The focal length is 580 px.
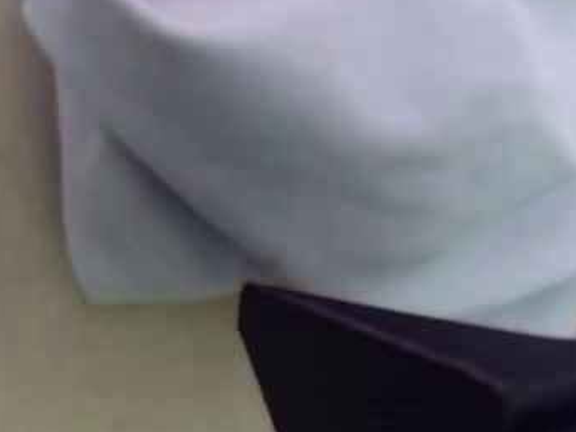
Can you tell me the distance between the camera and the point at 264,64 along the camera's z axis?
8.9 cm

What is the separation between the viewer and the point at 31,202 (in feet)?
0.402

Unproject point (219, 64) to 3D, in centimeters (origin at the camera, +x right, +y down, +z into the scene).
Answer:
(-1.0, -2.3, 8.7)

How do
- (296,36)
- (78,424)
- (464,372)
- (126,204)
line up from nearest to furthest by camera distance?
(464,372) → (296,36) → (126,204) → (78,424)

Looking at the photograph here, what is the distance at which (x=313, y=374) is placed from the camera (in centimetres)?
9.0

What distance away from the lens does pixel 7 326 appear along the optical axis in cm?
12.4

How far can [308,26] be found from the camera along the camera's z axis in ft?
0.303

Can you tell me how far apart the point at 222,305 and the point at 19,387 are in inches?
2.24

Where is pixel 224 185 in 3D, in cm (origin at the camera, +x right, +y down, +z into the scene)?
(-1.1, -0.5, 10.2)

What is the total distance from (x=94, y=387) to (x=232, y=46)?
3.77 inches

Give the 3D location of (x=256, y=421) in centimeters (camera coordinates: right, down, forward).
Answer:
(-0.6, 6.1, 16.7)

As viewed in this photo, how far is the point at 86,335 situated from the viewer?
0.135m

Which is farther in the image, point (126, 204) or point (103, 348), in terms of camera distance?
point (103, 348)

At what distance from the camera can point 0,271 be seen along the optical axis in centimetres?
12.1

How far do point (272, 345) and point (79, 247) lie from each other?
0.045 metres

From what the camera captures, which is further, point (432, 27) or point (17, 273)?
point (17, 273)

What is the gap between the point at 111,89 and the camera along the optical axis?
0.093 meters

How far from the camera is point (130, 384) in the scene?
143 mm

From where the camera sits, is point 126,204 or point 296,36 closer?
point 296,36

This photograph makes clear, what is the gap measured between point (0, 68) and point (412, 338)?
10.2 centimetres

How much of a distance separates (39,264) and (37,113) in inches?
1.41

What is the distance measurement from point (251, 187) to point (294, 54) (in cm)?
2.5

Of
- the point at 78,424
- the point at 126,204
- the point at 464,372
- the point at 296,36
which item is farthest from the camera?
the point at 78,424
